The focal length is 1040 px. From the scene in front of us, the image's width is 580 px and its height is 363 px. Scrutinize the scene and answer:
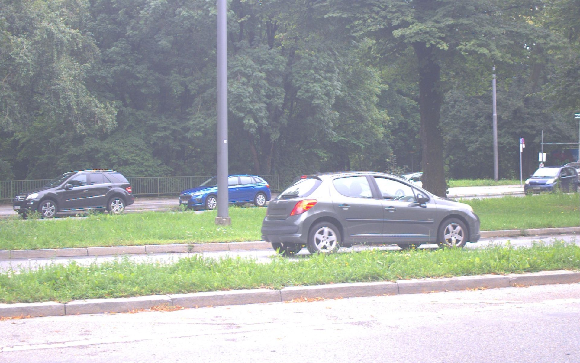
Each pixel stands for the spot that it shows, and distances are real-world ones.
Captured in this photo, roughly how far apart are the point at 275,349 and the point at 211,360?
2.29ft

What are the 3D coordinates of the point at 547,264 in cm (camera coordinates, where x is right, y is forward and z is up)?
(317, 1263, -105)

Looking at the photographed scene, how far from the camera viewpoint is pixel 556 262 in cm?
1297

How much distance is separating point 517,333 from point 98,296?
13.7 ft

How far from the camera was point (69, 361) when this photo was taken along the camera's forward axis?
7904 millimetres

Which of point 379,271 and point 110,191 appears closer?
point 379,271

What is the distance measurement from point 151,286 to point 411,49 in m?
19.2

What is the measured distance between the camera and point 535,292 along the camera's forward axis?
11.9 m

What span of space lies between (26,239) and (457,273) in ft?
33.1

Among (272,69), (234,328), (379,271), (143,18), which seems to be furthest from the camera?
(143,18)

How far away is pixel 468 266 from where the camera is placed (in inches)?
487

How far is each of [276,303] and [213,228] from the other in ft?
35.9

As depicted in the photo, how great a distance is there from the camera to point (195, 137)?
56.9 metres

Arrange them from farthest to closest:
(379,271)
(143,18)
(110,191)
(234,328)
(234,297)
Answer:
(143,18)
(110,191)
(379,271)
(234,297)
(234,328)

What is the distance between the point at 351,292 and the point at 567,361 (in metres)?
3.60

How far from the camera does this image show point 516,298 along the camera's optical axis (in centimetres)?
1139

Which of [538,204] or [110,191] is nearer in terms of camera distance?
[538,204]

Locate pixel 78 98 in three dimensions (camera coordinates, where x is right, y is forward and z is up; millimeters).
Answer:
(-9206, 45392, 3467)

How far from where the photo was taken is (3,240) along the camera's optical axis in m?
19.0

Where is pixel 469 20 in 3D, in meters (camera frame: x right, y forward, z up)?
(4.66, 26.49, 4.01)

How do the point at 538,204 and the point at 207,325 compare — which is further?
the point at 538,204

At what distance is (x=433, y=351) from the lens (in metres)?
8.42

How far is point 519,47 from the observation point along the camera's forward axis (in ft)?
97.6
